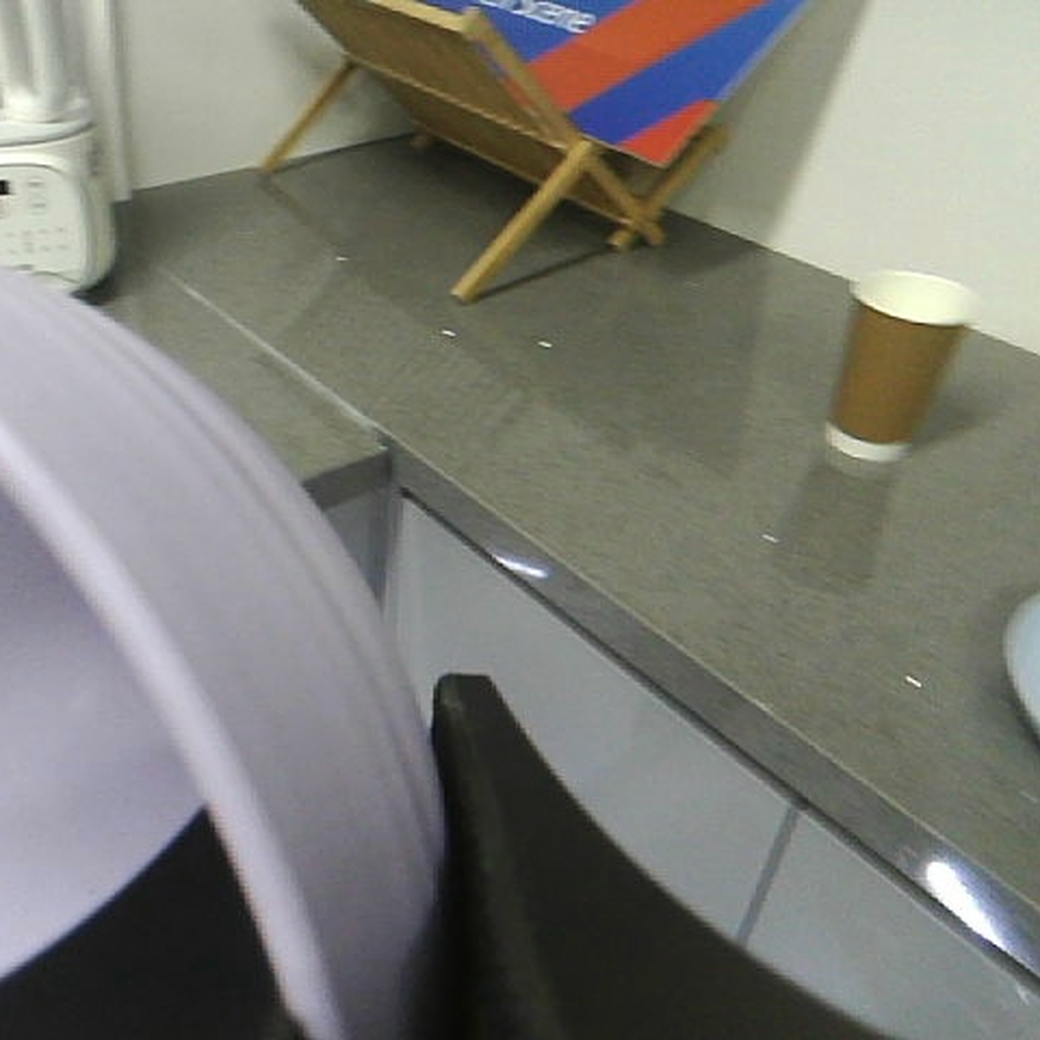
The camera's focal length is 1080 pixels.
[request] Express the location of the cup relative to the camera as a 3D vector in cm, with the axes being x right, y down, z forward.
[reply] (37.1, -9.0, 79.9)
